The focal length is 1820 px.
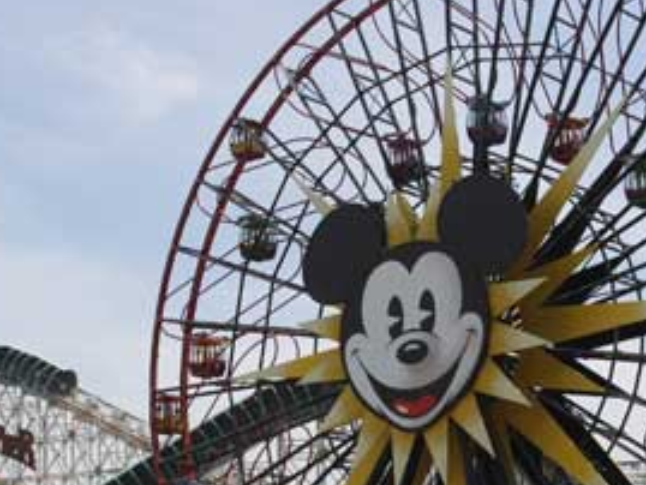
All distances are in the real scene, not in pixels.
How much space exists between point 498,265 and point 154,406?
1099cm

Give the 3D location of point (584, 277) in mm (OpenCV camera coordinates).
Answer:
(5037, 665, 34739)

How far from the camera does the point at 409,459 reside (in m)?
33.2

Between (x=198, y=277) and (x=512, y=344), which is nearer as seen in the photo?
(x=512, y=344)

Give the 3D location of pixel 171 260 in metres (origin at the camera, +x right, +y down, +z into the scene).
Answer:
(-3.37, 0.41, 40.97)

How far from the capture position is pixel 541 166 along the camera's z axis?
119ft

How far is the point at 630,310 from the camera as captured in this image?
3111 cm

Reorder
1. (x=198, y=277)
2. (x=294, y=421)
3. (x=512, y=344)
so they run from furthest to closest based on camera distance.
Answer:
(x=294, y=421), (x=198, y=277), (x=512, y=344)

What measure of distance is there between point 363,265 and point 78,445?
153ft

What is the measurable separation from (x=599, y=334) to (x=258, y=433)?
19210 millimetres

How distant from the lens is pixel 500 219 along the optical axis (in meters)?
32.2

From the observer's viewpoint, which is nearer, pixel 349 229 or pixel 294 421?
pixel 349 229

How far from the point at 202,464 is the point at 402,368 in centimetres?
2809

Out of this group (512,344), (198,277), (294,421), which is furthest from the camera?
(294,421)

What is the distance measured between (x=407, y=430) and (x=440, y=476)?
1.14m

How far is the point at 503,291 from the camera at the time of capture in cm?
3215

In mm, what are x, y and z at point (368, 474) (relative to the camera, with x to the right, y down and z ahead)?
(842, 4305, 33656)

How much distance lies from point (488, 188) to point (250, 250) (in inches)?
377

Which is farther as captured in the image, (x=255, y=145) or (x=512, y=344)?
(x=255, y=145)

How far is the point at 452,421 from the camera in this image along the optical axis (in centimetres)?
3223

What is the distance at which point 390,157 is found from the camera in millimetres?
38851

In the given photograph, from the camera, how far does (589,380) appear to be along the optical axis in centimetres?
3259

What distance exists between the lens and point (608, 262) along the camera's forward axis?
3487 cm
